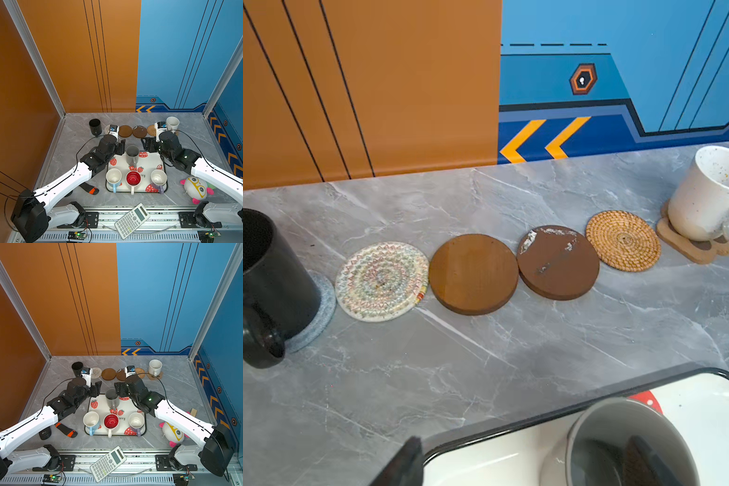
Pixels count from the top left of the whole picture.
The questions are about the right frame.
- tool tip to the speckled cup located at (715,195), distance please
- 40.8 centimeters.
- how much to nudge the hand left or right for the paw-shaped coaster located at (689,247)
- Right 24.2 centimeters.
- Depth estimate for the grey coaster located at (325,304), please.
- 34.6 centimeters.
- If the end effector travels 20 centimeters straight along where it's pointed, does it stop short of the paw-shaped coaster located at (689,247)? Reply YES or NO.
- YES.
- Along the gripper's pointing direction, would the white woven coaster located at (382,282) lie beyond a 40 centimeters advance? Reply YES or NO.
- NO.
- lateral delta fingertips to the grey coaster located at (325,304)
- Left 21.5 centimeters.
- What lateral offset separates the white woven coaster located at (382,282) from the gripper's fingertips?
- Left 16.2 centimeters.
